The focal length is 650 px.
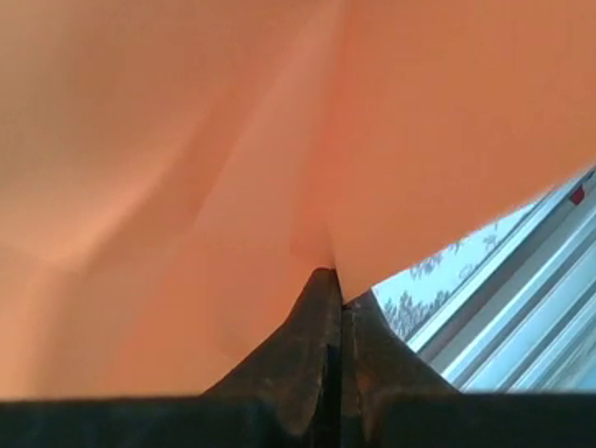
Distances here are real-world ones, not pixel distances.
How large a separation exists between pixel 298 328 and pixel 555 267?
245 millimetres

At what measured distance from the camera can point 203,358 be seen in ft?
0.67

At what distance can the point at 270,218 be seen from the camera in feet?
0.66

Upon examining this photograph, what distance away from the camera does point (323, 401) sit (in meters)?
0.08

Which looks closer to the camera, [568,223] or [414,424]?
[414,424]

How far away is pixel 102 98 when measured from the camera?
18.8 centimetres

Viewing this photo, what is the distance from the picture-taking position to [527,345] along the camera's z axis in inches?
12.75

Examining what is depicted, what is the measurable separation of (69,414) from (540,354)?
0.33 meters

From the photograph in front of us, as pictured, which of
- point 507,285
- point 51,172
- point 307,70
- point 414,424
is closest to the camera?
point 414,424

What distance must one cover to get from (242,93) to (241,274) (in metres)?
0.06

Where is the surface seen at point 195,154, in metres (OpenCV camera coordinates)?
(-0.032, -0.022, 0.206)

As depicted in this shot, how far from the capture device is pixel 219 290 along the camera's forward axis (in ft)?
0.67

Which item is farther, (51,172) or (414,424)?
(51,172)

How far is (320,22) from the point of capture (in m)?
0.21

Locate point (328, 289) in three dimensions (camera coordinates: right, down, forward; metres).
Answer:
(0.006, 0.013, 0.130)

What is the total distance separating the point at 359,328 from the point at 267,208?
0.331 ft

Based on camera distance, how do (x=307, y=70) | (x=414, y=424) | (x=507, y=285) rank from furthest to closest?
(x=507, y=285) → (x=307, y=70) → (x=414, y=424)

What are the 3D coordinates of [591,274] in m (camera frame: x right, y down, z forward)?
(0.155, 0.027, 0.332)

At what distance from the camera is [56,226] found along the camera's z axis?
19.4 cm

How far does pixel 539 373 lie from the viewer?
1.101ft

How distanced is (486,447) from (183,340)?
18.3 centimetres

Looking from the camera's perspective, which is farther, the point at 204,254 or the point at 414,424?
the point at 204,254
